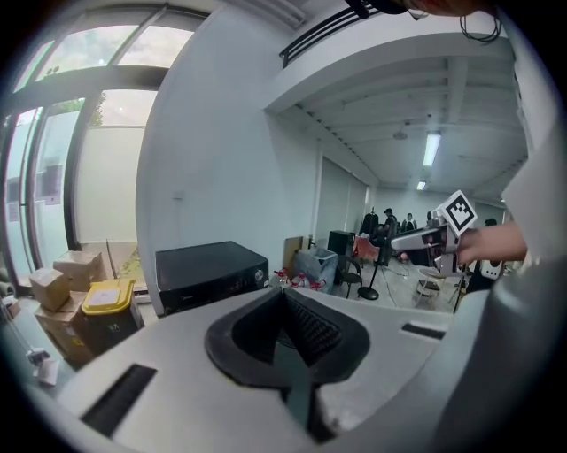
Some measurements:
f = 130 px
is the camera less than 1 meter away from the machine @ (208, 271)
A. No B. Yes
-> B. Yes
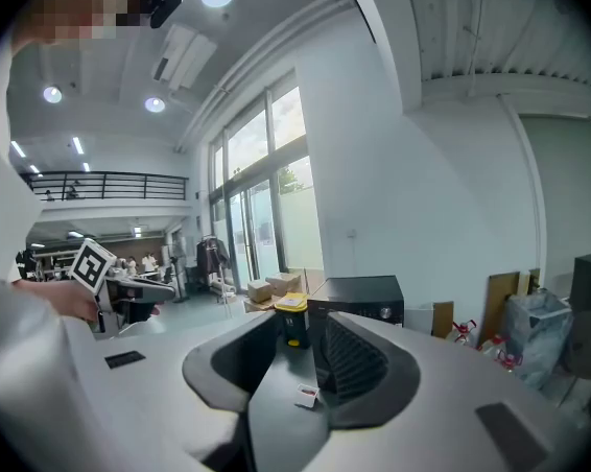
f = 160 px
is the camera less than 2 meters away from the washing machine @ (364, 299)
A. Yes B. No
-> A. Yes
